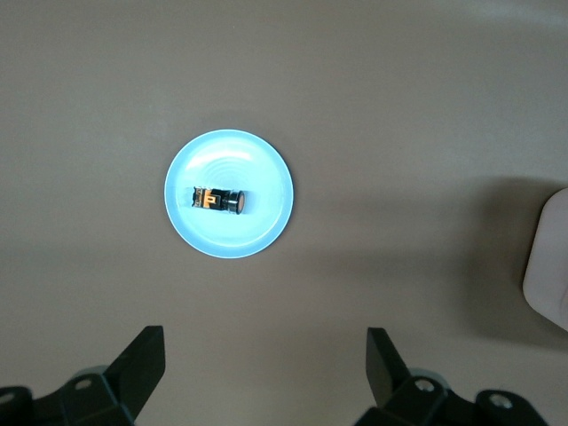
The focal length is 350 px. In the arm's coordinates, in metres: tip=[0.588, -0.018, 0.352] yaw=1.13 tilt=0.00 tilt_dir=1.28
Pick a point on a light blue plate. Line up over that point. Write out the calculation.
Light blue plate: at (235, 160)
Going straight down, the gripper lands at: (279, 237)
Error right in the picture ≈ -0.062 m
Error up in the picture ≈ 0.115 m
Picture right, in the arm's axes = (cos(yaw), sin(yaw)) = (cos(1.13), sin(1.13)) = (0.427, 0.904)
Picture up, in the arm's axes = (-sin(yaw), cos(yaw)) = (-0.904, 0.427)
Move = error right * picture right + error up * picture up = -0.062 * (0.427, 0.904) + 0.115 * (-0.904, 0.427) = (-0.130, -0.007) m
Target = tip + move = (0.588, -0.018) + (-0.130, -0.007) = (0.458, -0.025) m
Distance to move = sqrt((-0.130)^2 + (-0.007)^2) = 0.130 m
Lined up before moving (within 0.02 m)? 0.130 >= 0.02, so no
